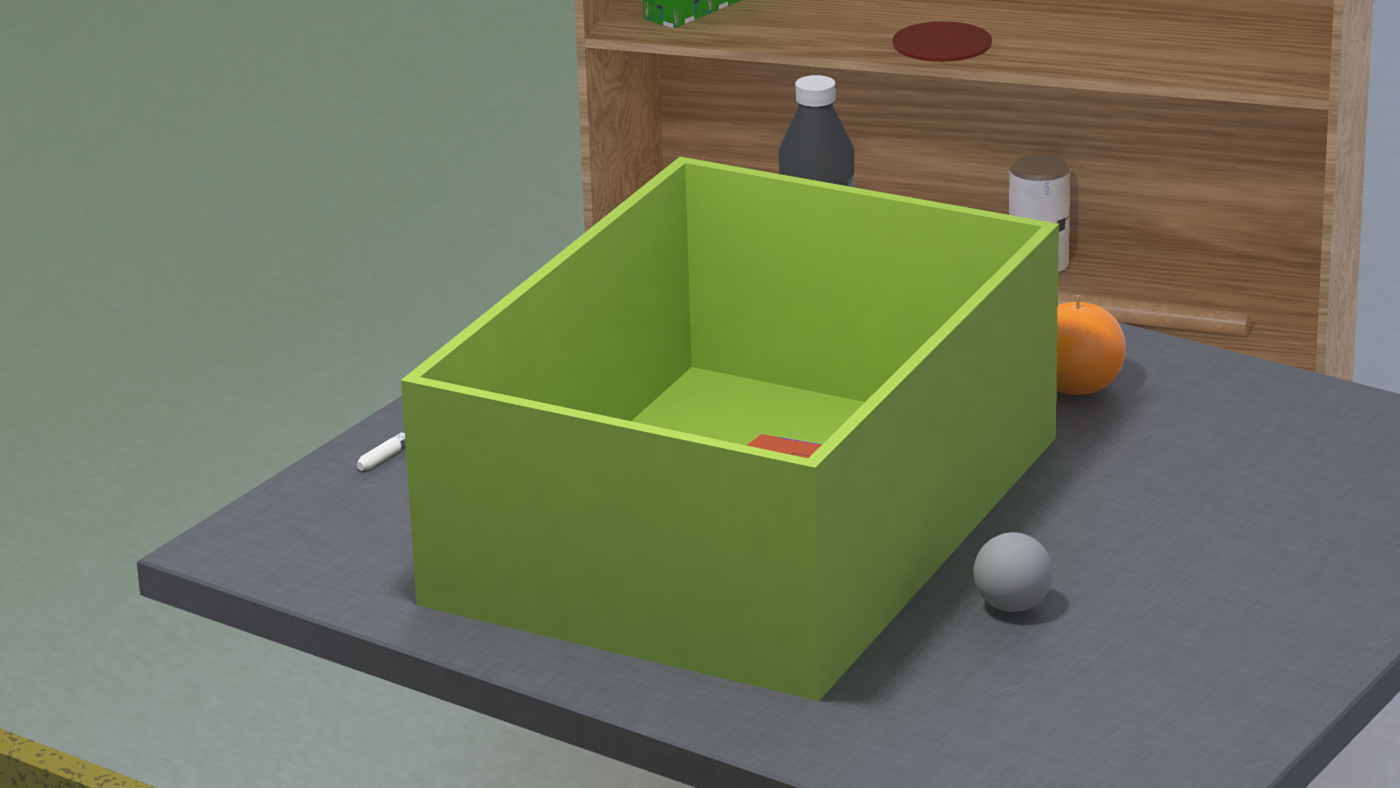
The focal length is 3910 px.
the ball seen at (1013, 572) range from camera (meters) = 2.6
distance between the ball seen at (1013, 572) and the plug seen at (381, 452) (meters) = 0.5
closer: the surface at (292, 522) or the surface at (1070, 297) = surface at (292, 522)
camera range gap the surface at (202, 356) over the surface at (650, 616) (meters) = 2.3
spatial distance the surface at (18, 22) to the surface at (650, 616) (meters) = 3.6
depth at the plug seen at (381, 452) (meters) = 2.8
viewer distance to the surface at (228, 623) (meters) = 2.7
